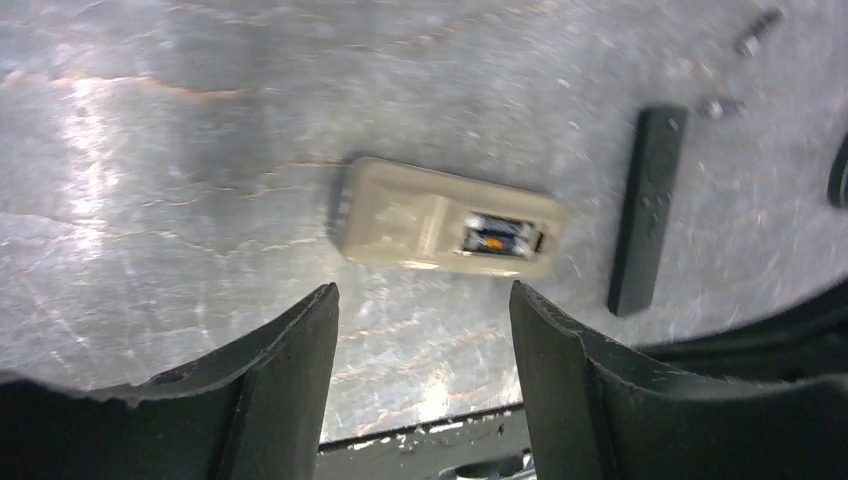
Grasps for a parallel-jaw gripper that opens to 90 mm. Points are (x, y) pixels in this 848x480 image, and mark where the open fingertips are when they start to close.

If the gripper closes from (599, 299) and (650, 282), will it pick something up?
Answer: No

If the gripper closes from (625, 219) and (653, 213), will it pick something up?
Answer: No

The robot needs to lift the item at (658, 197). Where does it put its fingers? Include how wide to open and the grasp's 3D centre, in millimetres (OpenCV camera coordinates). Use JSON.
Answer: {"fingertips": [[598, 221], [675, 210]], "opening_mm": 83, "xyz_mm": [148, -18, 304]}

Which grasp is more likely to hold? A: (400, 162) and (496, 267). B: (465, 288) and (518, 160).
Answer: B

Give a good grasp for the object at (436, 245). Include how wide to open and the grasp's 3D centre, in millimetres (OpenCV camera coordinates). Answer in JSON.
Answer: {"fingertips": [[439, 281], [473, 155]], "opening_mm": 70, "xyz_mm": [14, -11, 230]}

